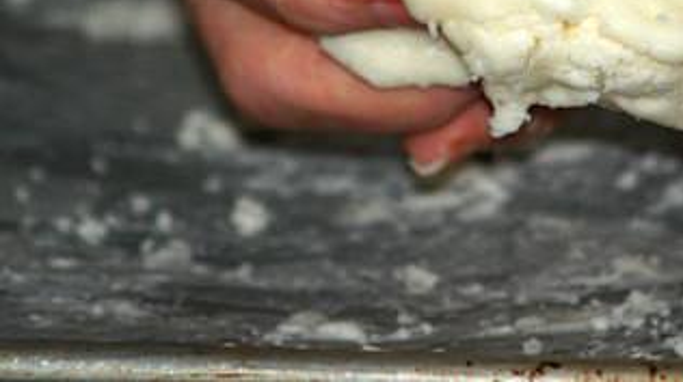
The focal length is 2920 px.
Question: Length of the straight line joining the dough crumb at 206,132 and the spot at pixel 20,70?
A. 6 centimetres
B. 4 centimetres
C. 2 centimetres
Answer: A.

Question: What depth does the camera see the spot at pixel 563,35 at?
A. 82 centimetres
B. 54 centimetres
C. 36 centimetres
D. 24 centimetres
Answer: B.

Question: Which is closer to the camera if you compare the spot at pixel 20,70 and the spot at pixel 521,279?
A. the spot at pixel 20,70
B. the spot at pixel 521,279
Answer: B.

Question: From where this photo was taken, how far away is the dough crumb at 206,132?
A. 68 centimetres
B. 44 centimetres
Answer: A.

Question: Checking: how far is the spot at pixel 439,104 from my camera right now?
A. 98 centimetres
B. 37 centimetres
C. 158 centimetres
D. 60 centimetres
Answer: D.

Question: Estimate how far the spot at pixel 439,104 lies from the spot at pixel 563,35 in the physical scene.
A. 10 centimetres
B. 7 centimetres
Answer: B.

